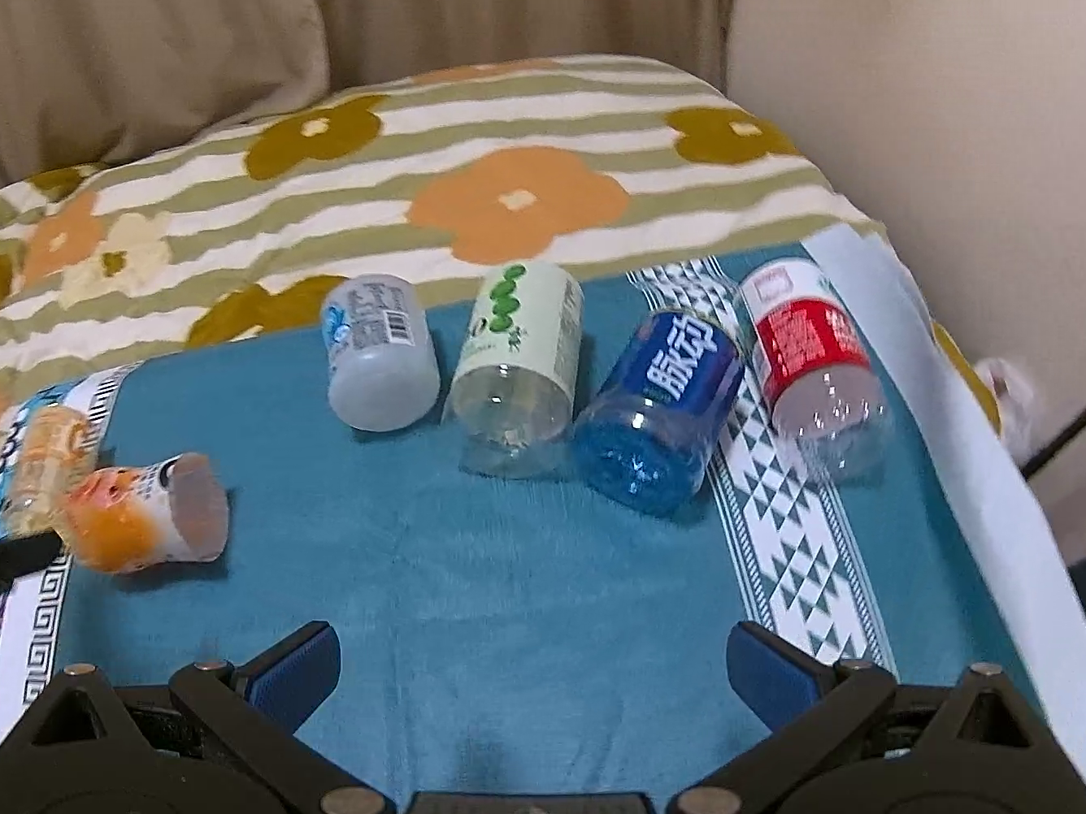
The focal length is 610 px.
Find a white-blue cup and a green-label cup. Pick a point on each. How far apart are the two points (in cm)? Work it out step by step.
White-blue cup: pixel (382, 363), depth ≈ 29.5 cm
Green-label cup: pixel (522, 357), depth ≈ 28.0 cm
Gap across the image ≈ 7.0 cm
Depth gap = 29.5 - 28.0 = 1.5 cm
Total distance = √(gap across the image² + depth gap²) = √(7.0² + 1.5²) = 7.2 cm
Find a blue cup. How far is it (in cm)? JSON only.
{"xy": [662, 412], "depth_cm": 25.9}
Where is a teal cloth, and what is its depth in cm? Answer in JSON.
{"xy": [488, 554], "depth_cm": 29.6}
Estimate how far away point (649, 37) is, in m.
1.133
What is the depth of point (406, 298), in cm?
32.7
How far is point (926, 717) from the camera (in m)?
0.074
